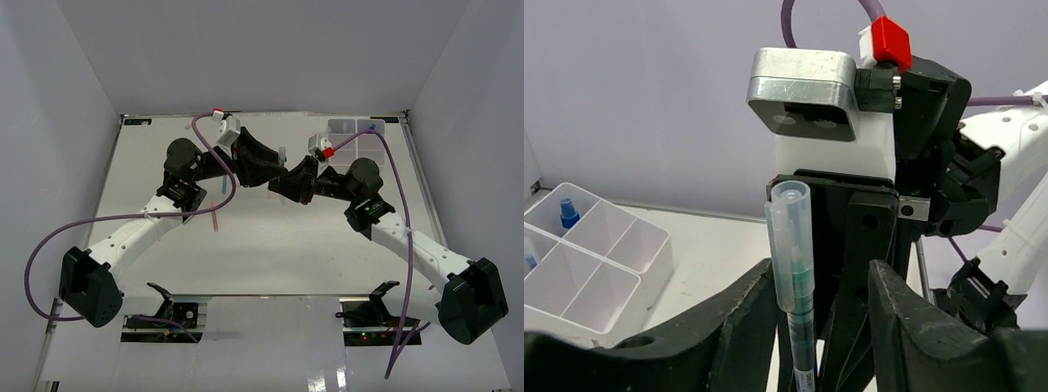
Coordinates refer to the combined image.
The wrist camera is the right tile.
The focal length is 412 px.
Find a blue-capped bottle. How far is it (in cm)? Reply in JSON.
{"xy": [568, 214], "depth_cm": 54.9}
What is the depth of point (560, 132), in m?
0.735
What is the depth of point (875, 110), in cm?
17.9
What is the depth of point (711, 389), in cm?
7.4
